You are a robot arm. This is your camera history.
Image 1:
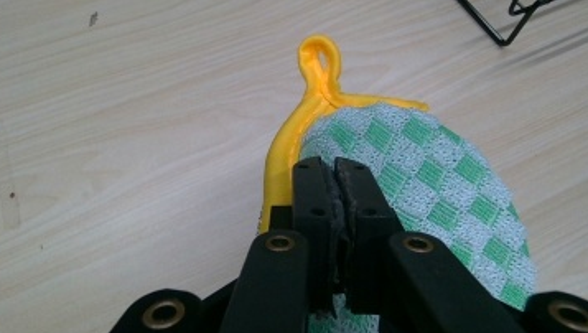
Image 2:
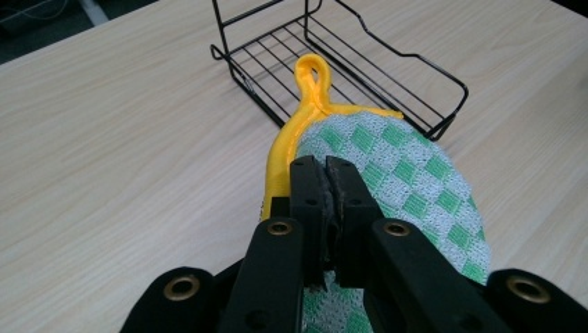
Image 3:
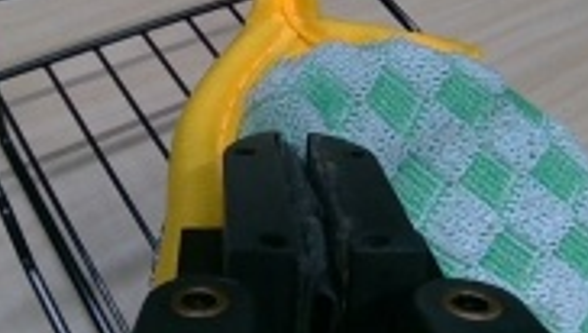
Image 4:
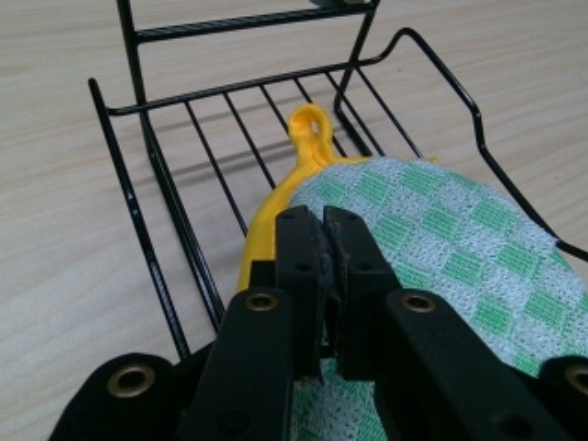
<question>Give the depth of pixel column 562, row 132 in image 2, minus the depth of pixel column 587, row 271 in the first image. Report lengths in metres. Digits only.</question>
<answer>0.095</answer>
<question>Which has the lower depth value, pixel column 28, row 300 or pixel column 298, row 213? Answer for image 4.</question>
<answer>pixel column 298, row 213</answer>
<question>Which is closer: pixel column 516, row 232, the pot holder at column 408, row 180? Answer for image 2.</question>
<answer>pot holder at column 408, row 180</answer>
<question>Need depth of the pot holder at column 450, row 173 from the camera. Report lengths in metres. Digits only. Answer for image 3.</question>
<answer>0.145</answer>
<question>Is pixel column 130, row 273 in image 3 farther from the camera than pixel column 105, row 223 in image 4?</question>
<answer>Yes.</answer>
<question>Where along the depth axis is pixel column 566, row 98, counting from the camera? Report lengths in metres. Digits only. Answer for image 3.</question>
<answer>0.310</answer>
